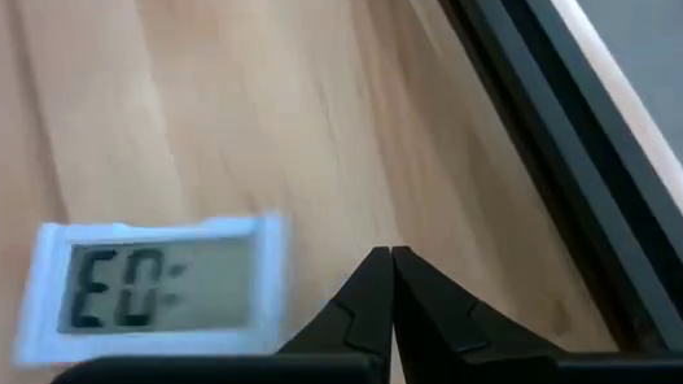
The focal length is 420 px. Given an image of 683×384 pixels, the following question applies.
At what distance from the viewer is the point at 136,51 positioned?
14.5 centimetres

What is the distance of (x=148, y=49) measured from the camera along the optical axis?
144 mm

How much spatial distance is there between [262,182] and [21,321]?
7.7cm

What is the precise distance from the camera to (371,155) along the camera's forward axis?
12.7 cm

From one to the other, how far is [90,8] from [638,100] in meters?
0.178

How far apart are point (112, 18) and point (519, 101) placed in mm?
138

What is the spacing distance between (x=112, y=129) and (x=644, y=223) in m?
0.154

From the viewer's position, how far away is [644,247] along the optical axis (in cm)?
9.7

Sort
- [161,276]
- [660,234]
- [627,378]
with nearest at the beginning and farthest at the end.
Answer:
1. [627,378]
2. [660,234]
3. [161,276]

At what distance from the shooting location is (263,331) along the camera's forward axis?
0.366ft

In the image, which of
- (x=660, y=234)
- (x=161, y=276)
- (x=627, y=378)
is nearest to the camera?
(x=627, y=378)

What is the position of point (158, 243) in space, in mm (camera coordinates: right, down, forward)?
(-52, 15, 121)

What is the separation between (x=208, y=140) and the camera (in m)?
0.133

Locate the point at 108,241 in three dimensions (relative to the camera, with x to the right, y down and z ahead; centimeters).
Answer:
(-6.6, 1.4, 12.2)

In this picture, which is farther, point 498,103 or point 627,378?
point 498,103

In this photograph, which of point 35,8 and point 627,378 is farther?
point 35,8

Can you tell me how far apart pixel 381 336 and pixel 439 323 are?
0.033ft

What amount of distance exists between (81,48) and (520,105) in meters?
0.144

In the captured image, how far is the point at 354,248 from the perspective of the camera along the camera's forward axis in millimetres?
119

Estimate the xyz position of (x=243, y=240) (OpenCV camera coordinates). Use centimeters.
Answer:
(-2.8, 1.4, 12.0)

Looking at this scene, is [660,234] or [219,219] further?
[219,219]

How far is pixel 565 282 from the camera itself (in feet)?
0.362

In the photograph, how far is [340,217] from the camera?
12.2 cm
